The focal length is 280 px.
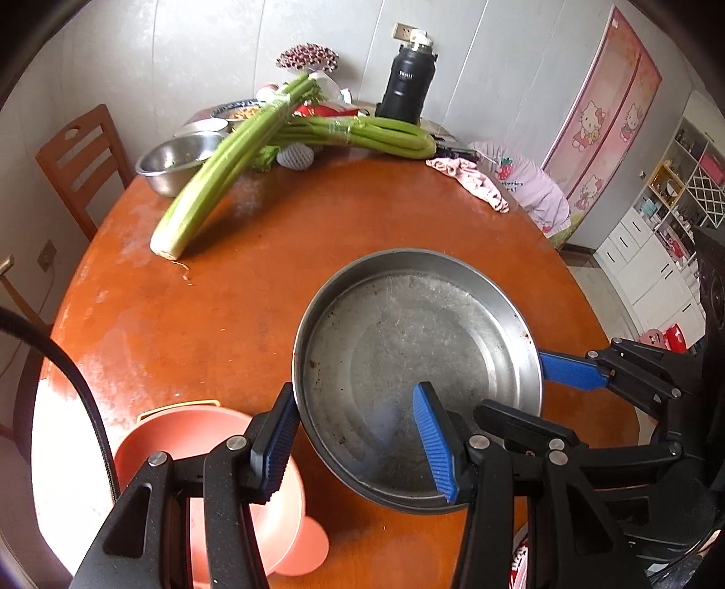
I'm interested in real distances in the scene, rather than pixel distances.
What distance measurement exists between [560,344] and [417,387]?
1.050 feet

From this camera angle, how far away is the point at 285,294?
0.896 ft

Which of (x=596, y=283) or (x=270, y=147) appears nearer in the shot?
(x=270, y=147)

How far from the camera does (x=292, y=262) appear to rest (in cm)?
29.8

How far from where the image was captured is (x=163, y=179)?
28.3 centimetres

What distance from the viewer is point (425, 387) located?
115mm

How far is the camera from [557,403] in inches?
10.12

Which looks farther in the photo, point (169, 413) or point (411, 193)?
point (411, 193)

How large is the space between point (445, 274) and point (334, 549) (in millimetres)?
209

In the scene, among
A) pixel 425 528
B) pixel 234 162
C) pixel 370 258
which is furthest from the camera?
pixel 234 162

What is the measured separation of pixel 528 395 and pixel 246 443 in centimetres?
14.4

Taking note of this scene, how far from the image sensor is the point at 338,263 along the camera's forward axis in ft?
1.017

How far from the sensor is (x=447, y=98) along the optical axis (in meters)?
0.847

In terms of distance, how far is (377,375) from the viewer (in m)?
0.139

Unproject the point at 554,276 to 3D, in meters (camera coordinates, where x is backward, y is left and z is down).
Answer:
(-0.401, -0.344, -0.071)

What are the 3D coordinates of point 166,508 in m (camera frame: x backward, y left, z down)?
(-0.047, 0.051, 0.051)

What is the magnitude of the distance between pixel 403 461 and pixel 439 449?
0.048 m

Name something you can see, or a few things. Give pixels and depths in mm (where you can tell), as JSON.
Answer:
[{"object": "black flask", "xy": [405, 86], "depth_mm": 459}, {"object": "wooden chair", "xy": [81, 153]}, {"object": "pink cloth", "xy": [471, 178], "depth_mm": 488}, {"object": "small steel bowl", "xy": [181, 159], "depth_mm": 341}, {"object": "pink plastic bowl", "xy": [190, 443], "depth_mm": 162}, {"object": "orange round table", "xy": [218, 326], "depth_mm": 238}]
